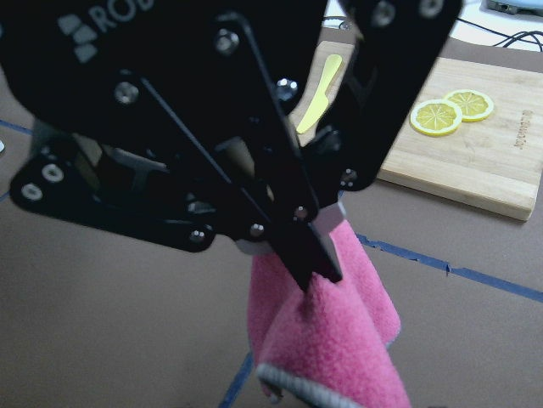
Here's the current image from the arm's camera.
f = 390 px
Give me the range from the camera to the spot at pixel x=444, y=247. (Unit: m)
0.371 metres.
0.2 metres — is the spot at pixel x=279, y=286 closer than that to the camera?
Yes.
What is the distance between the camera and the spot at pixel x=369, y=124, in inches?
4.4 inches.
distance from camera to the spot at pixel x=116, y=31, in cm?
8.0 centimetres.
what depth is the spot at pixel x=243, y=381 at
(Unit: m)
0.318 metres.
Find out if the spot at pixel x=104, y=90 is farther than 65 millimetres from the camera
Yes.
